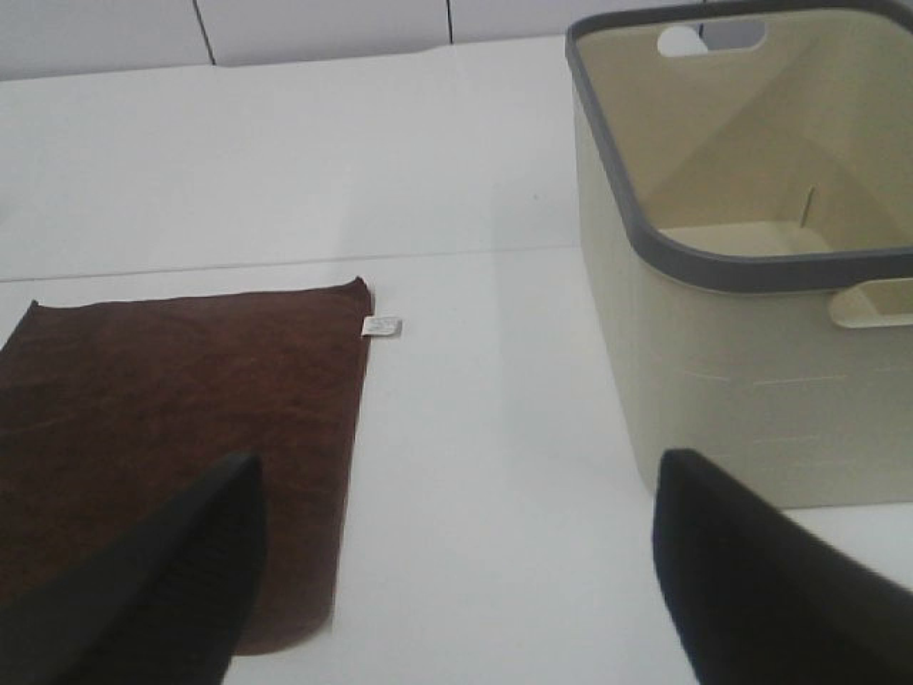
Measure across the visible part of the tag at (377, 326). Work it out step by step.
Real size ≈ 3.1 cm
Edge pixels: (363, 326), (400, 326)
Size in the image = 400 - 363 = 37 px
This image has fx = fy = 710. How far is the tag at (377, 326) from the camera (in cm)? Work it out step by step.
Depth = focal length * real size / size in the image = 710 * 3.1 / 37 = 59.5 cm
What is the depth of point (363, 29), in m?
1.010
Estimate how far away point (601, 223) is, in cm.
48.0
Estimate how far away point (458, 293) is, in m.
0.615
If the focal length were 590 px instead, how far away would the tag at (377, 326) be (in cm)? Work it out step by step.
Depth = focal length * real size / size in the image = 590 * 3.1 / 37 = 49.4 cm
